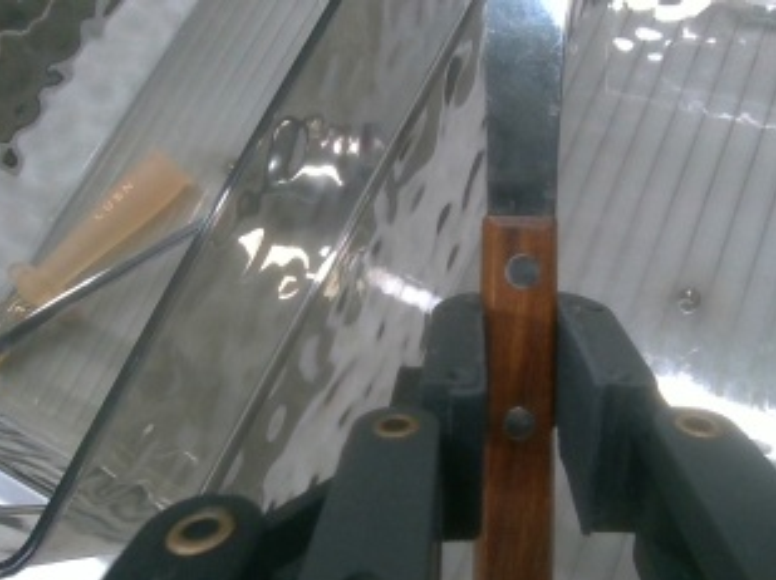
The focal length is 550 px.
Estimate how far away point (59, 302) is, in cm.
21.4
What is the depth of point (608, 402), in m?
0.069
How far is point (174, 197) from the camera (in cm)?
22.3
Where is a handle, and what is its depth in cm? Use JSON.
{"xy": [146, 192], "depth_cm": 21.7}
